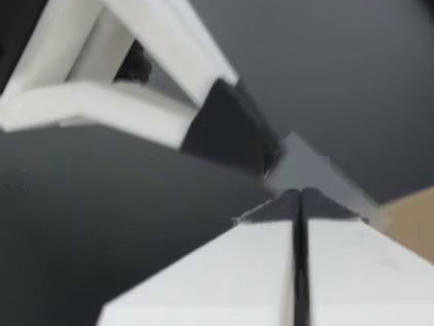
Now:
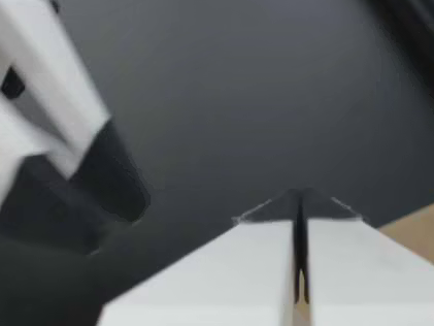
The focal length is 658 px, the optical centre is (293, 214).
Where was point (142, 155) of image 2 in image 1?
hidden
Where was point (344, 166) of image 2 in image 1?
[409, 148]
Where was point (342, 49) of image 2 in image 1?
[408, 45]
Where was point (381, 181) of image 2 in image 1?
out of view
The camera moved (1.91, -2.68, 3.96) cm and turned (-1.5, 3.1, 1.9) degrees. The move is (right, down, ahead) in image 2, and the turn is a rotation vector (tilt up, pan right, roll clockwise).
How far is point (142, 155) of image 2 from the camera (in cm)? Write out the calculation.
In image 1: hidden, so can't triangulate
Depth ≈ 36.8 cm
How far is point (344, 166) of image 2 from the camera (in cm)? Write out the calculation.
In image 1: (409, 148)
Lens distortion: small
With the camera's turn undone = (409, 148) rotated by (1.5, -3.1, -1.9) degrees = (370, 128)
Shift in y = 128 - 166 = -38 px
Pixels from centre = 128 - 214 = -86 px
Depth = (focal length × move down - pixels from centre × move ahead) / shift = (658 × (-2.68) - (-86) × 3.96) / (-38) = (-1763.44 - (-340.56)) / (-38) = -1422.88 / (-38) = 37.4 cm
